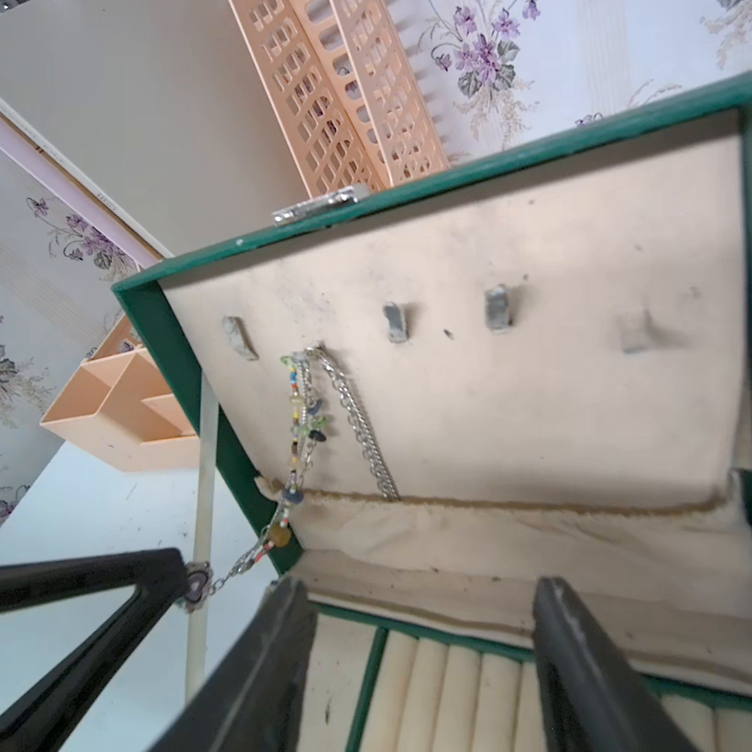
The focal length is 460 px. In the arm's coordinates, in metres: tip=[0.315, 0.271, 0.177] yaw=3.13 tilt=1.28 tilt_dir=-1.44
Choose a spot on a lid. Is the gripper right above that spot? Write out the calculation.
Lid: at (534, 393)
Where the gripper would land: (572, 728)
Offset right in the image ≈ 0.027 m, ignoring height (the point only appears left of the landing spot because of the viewpoint)
Offset up in the image ≈ 0.071 m
Image right, in the arm's axes = (cos(yaw), sin(yaw)) = (cos(3.13), sin(3.13)) = (-1.000, 0.012)
Image up, in the arm's axes = (-sin(yaw), cos(yaw)) = (-0.012, -1.000)
Move = offset right × image right + offset up × image up = 0.027 × (-1.000, 0.012) + 0.071 × (-0.012, -1.000) = (-0.028, -0.071) m
New position = tip + move = (0.315, 0.271) + (-0.028, -0.071) = (0.287, 0.200) m
Distance to move = √((-0.028)² + (-0.071)²) = 0.076 m
Lined up (within 0.02 m)? 0.076 ≥ 0.02, so no
